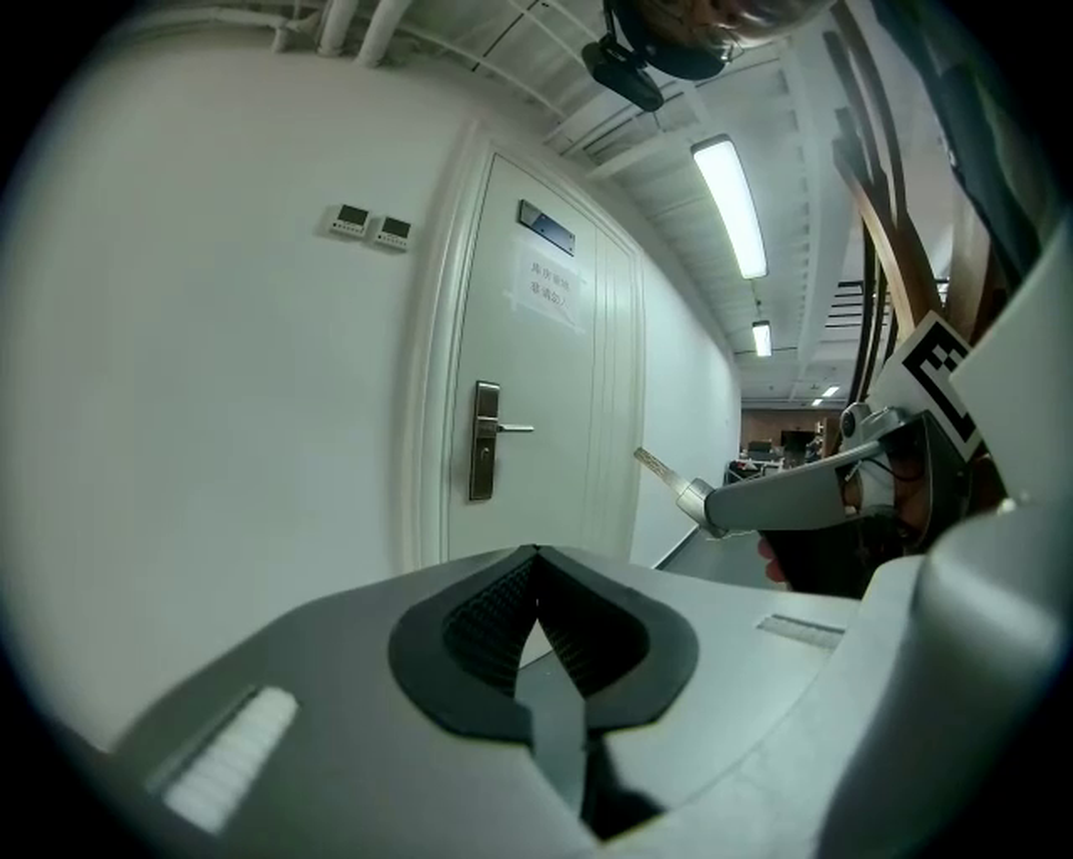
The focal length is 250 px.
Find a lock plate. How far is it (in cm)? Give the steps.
Pixel: (482, 438)
Edges: (481, 501), (487, 382)
Size in the image = √((487 - 481)² + (501 - 382)²) = 119 px
True size ≈ 33.1 cm
Distance = focal length × true size / size in the image = 250 × 33.1 / 119 = 69.5 cm
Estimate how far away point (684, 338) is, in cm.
176.9
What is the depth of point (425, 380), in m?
0.549
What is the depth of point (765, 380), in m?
3.164
